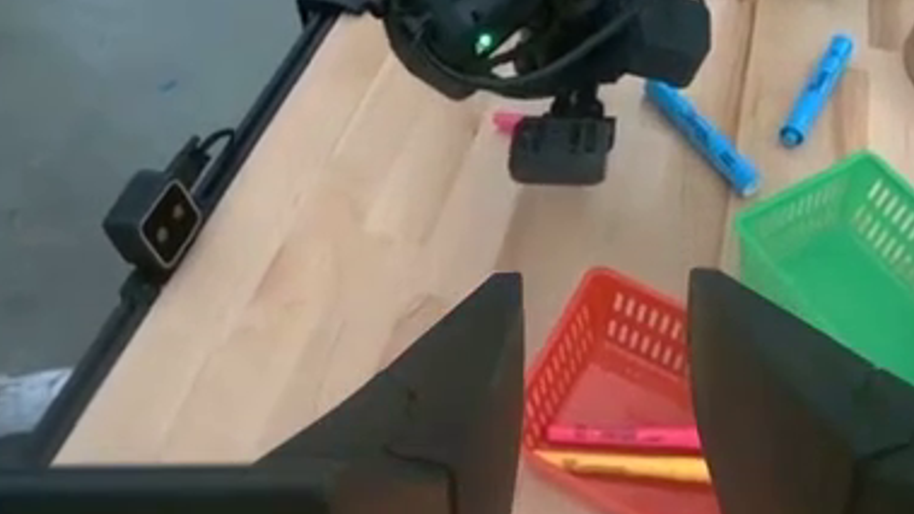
Q: the depth at the green basket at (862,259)? Tell me briefly.
A: About 50.3 centimeters from the camera.
Q: the depth at the yellow marker? Tell me briefly.
A: About 40.4 centimeters from the camera.
Q: Is it an upward or downward move in the gripper's image to point at the yellow marker? Tell me briefly.
A: Move down in the image.
